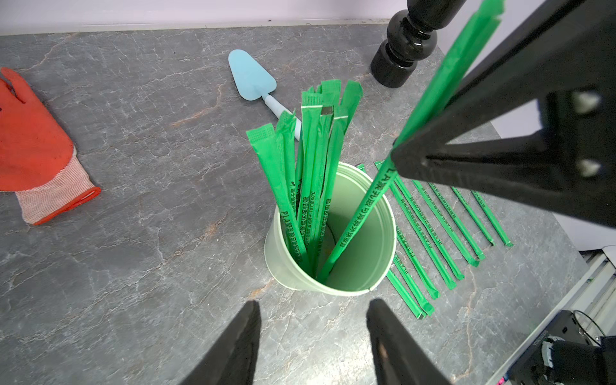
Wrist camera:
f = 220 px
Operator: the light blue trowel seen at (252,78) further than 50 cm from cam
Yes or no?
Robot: no
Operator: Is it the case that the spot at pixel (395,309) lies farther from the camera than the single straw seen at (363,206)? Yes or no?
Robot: yes
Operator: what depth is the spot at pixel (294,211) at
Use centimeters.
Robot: 16.7 cm
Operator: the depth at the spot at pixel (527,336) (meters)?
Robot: 0.365 m
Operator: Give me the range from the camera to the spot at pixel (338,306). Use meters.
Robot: 0.303 m
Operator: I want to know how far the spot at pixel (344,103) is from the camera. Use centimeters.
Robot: 14.6 cm
